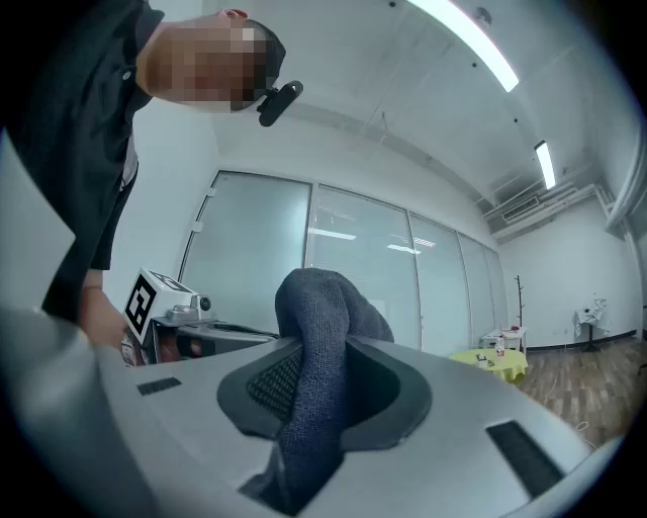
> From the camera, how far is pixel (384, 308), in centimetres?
~118.3 centimetres.
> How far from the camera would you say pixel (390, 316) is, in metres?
~1.175 metres.
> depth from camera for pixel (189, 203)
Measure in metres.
~0.871 metres.
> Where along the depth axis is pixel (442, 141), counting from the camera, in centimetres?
~146.4 centimetres.
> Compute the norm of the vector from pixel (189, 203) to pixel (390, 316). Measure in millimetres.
~1804 millimetres.
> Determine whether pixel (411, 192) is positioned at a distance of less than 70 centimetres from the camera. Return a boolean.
False
